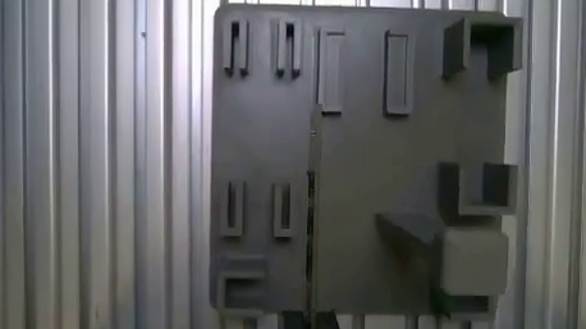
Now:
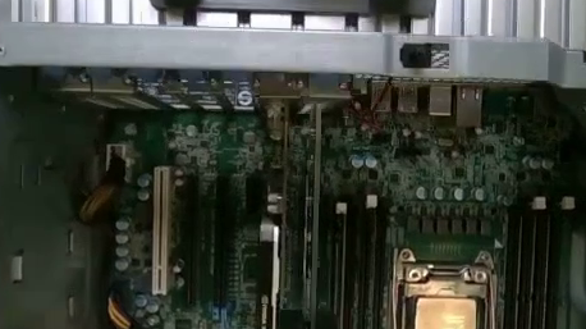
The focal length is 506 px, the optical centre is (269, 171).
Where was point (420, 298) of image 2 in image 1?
out of view
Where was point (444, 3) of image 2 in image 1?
[505, 301]
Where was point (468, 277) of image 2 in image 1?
out of view
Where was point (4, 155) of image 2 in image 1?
out of view
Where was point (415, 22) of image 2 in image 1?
[476, 320]
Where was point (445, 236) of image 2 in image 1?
out of view
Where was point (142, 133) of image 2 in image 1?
out of view
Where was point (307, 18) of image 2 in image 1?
[368, 319]
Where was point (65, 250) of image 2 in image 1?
out of view
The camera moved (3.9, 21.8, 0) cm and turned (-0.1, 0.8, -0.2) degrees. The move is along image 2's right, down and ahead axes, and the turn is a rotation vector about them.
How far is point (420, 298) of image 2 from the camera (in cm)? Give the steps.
In image 1: out of view, so can't triangulate
Depth by eye ≈ 34.9 cm
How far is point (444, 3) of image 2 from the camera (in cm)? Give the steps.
In image 1: (505, 301)
Lens distortion: small
Without the rotation = (505, 301) rotated by (0.1, -0.8, 0.2) degrees = (496, 300)
Disparity in y = 300 − 3 = 297 px
Pixels from centre = 300 − 171 = 129 px
Depth = (focal length × move down − pixels from centre × move ahead) ÷ disparity = (506 × 21.8 − 129 × 0) ÷ 297 = (11030.8 − 0) ÷ 297 = 11030.8 ÷ 297 = 37.1 cm
